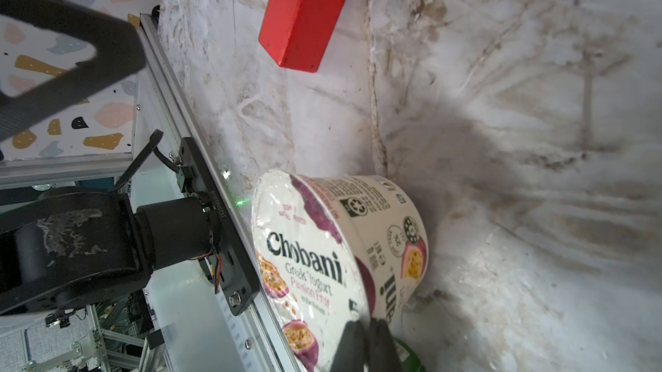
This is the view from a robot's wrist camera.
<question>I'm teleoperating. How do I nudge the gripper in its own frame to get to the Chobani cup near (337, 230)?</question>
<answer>11 millimetres left, 33 millimetres up and 12 millimetres forward</answer>
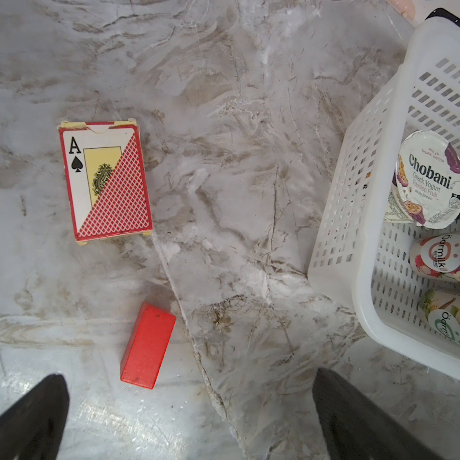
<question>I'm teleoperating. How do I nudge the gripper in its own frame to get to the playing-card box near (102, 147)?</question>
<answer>76 millimetres left, 54 millimetres up and 166 millimetres forward</answer>
